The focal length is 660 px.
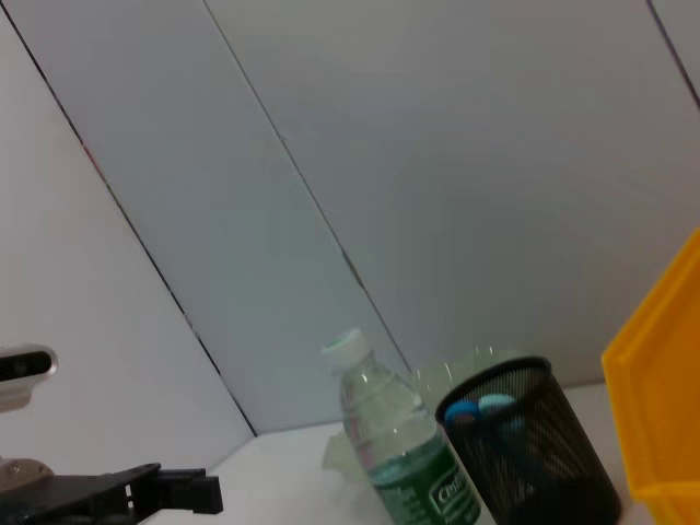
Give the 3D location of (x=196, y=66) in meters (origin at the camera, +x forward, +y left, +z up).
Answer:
(0.774, 0.187, 0.230)

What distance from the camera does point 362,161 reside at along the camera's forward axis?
67.4 centimetres

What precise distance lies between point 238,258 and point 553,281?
441mm

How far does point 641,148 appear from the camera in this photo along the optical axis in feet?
1.64

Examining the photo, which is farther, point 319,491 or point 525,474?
point 319,491

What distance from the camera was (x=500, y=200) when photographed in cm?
59.4

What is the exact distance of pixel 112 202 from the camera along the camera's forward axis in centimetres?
102.0

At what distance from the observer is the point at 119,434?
3.082 ft

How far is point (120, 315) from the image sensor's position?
3.224ft

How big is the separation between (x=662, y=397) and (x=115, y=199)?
872 mm

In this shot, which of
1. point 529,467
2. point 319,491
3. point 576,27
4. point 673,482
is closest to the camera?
point 673,482

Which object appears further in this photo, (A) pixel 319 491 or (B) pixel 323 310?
(B) pixel 323 310

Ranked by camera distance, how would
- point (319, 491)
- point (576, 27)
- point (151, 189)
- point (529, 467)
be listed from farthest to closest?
point (151, 189) → point (319, 491) → point (576, 27) → point (529, 467)

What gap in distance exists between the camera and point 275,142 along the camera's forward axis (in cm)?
74.4

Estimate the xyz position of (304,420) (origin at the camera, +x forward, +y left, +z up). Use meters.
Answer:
(0.952, 0.076, -0.225)

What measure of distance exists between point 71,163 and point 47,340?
10.60 inches

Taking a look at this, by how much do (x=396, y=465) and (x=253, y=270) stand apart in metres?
0.49

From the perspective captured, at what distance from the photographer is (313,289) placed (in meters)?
0.81

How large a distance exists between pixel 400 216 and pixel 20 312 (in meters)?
0.56

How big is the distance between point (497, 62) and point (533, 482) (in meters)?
0.33

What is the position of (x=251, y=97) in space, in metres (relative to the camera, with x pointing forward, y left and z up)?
(0.739, 0.118, 0.185)

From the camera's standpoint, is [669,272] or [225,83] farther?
[225,83]

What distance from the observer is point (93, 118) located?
37.89 inches
